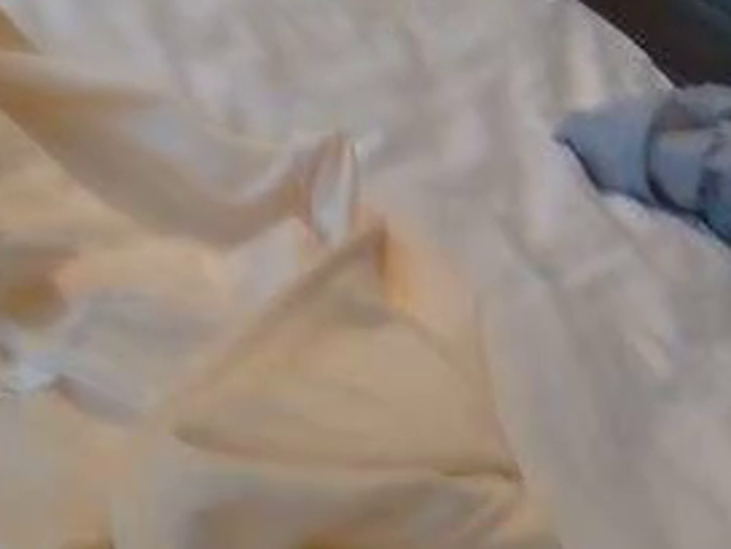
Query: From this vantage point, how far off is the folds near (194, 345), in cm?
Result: Approximately 32.6 centimeters.
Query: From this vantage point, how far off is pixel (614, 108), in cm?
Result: Approximately 76.1 centimeters.
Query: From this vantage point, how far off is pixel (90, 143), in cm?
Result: Approximately 41.6 centimeters.
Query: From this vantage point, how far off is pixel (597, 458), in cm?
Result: Approximately 38.0 centimeters.
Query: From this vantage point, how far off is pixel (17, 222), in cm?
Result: Approximately 35.2 centimeters.
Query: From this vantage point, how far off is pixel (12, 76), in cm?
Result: Approximately 40.8 centimeters.
